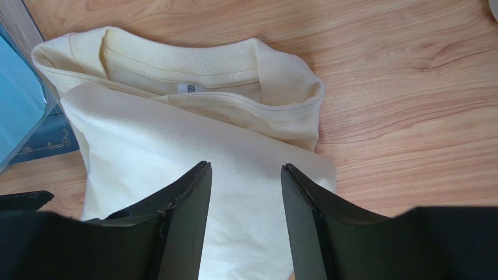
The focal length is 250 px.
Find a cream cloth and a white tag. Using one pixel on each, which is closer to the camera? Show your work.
Cream cloth: pixel (149, 128), depth ≈ 18.4 cm
White tag: pixel (185, 88), depth ≈ 21.5 cm
Compare the depths: 18.4 < 21.5
Answer: cream cloth
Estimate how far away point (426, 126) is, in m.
0.188
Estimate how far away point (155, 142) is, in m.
0.184
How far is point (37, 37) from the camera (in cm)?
21.9
